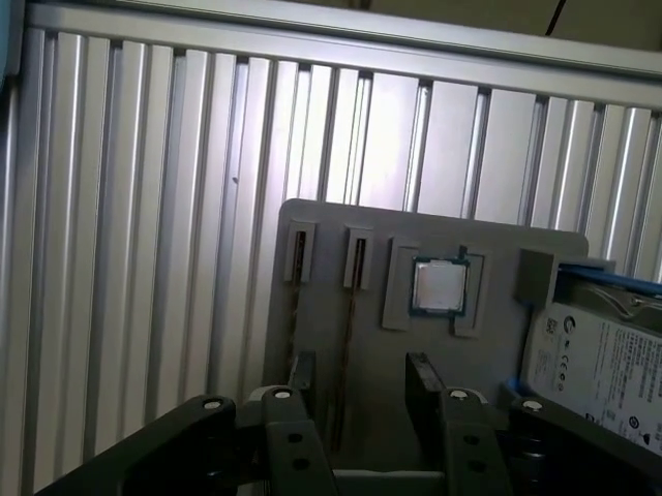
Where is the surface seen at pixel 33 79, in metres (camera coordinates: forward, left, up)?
(0.255, 0.188, 0.110)

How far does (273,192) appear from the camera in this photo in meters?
0.27

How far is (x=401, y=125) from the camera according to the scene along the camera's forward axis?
0.867 ft

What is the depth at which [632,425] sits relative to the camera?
7.10 inches

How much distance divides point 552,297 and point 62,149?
320 millimetres

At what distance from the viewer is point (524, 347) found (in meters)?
0.27

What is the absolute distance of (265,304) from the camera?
273mm

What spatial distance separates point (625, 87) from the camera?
0.27 meters

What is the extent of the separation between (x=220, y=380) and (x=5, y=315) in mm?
149

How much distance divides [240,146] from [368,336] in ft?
0.49

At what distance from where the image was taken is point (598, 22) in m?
0.27

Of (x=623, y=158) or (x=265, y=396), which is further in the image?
(x=623, y=158)

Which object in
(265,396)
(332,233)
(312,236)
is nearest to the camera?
(265,396)

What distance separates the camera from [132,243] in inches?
10.54

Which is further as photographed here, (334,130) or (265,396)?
(334,130)

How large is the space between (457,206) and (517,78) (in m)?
0.09

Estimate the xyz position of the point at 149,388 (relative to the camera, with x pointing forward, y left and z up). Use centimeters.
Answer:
(27.7, 12.5, -9.2)

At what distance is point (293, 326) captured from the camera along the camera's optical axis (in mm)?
267

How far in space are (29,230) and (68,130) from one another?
0.07 metres

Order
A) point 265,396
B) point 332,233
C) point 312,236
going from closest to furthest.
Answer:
point 265,396 → point 312,236 → point 332,233

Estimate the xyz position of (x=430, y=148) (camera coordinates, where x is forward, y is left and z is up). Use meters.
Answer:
(0.266, -0.064, 0.068)

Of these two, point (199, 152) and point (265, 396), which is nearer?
point (265, 396)

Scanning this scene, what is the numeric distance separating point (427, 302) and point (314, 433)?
0.584 feet
